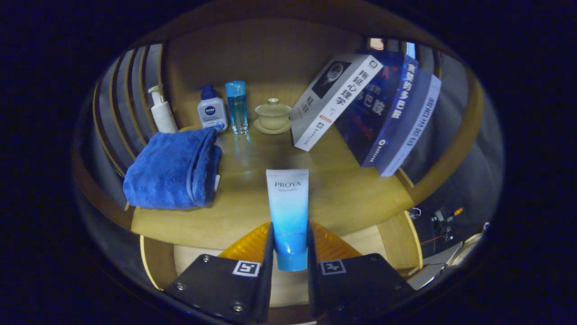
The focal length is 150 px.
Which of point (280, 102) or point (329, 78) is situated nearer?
point (329, 78)

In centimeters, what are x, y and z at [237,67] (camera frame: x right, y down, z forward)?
(-12.7, -27.1, 25.2)

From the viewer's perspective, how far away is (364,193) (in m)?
0.225

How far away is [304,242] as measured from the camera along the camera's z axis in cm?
12.1

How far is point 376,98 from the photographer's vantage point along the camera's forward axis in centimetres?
19.5

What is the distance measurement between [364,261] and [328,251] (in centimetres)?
2.9

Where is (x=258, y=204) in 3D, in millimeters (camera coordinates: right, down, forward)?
(-47, 58, 200)

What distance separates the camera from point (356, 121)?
27.3cm

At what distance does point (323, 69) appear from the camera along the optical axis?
283mm

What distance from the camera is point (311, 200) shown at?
21.1 cm

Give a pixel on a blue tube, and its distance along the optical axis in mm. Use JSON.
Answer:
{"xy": [287, 212], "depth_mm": 123}

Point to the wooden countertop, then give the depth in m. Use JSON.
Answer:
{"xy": [351, 194], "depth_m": 0.223}

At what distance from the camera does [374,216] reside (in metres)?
0.194

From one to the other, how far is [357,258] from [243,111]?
1.085ft

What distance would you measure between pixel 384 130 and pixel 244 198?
0.824ft

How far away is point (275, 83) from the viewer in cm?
31.2

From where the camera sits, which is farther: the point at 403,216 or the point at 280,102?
the point at 280,102

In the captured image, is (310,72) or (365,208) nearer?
(365,208)

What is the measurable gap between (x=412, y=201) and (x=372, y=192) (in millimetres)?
104
